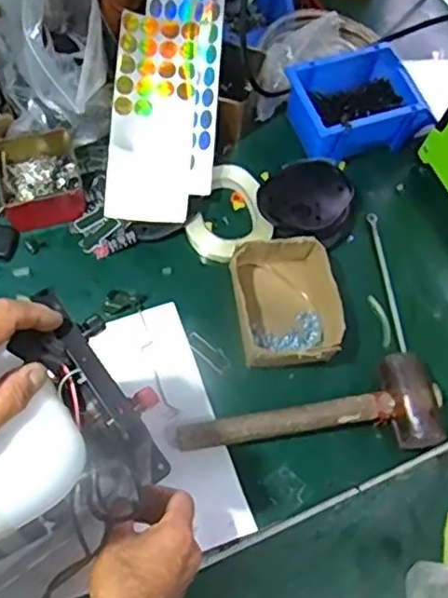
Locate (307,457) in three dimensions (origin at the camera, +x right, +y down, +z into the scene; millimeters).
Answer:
(91, 174, 704)

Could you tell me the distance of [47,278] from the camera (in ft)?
2.451

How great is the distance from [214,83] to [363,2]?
0.372m

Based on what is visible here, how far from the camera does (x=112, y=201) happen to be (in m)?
0.781

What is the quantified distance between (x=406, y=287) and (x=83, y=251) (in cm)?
39.8

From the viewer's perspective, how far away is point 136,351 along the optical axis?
0.725 metres

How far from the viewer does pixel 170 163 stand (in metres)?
0.792

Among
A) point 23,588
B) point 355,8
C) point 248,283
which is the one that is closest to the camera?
point 23,588

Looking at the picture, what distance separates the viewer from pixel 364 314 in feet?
2.501

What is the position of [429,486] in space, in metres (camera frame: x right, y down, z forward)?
(0.449, 0.412, 1.428)

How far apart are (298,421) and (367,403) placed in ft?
0.249

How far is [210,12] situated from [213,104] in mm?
111

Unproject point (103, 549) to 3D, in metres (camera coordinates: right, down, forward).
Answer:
(-0.098, 0.204, 0.513)

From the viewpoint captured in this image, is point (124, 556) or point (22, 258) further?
point (22, 258)

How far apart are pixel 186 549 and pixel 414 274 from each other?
1.522 ft

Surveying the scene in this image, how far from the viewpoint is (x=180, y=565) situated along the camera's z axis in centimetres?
50.7

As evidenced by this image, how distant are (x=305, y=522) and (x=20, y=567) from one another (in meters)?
0.871

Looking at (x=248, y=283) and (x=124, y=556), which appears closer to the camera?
(x=124, y=556)

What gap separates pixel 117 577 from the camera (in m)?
0.489

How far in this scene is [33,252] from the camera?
0.761 meters

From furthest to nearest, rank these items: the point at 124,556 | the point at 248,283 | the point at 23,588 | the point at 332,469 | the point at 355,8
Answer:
the point at 355,8
the point at 248,283
the point at 332,469
the point at 23,588
the point at 124,556

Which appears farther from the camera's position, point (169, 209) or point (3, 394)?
point (169, 209)

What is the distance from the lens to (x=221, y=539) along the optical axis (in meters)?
0.651
